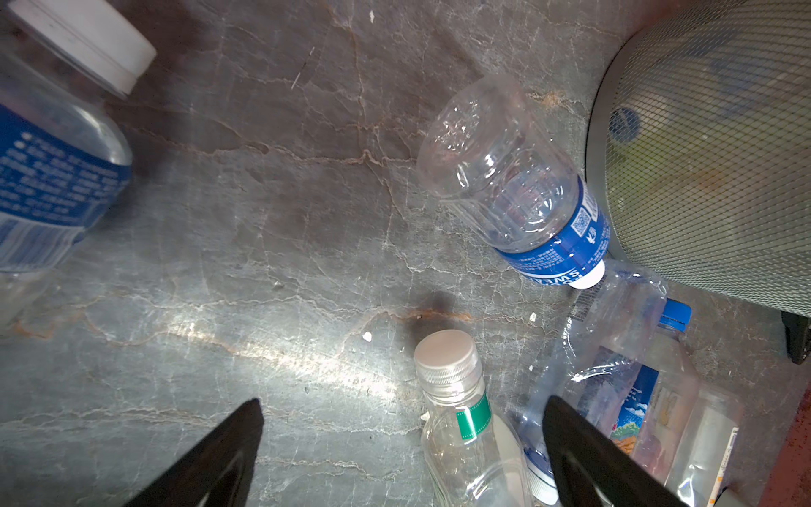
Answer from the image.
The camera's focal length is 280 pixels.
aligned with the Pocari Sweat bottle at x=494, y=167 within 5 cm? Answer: No.
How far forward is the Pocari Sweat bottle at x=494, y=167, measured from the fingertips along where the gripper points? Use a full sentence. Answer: The Pocari Sweat bottle at x=494, y=167 lies ahead of the gripper tips, along the gripper axis, by 6.5 cm.
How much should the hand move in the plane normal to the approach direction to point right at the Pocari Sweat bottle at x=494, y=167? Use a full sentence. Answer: To center the Pocari Sweat bottle at x=494, y=167 on the tool axis, the gripper moves 4.0 cm right and 6.2 cm up.
